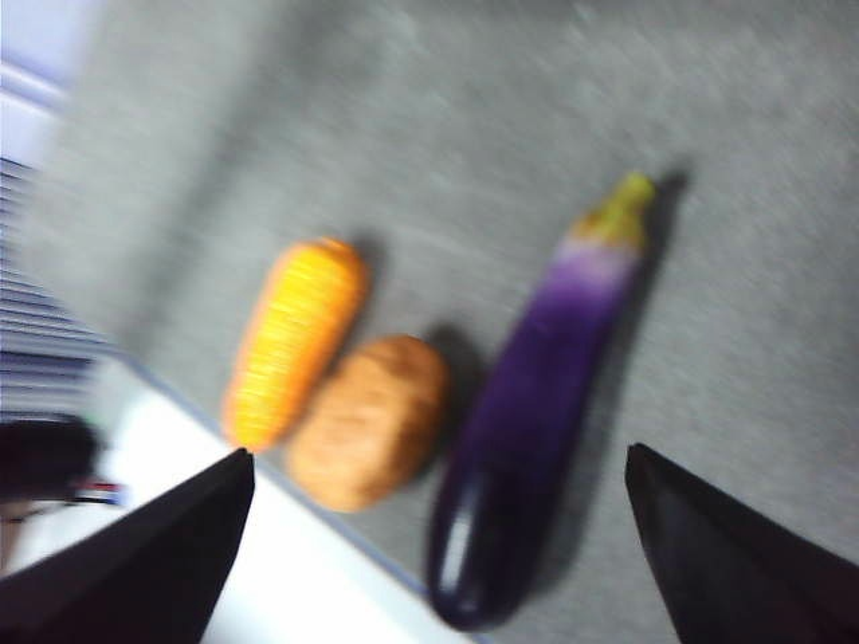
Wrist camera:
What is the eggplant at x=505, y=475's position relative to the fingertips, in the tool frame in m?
0.024 m right / 0.067 m down / 0.090 m forward
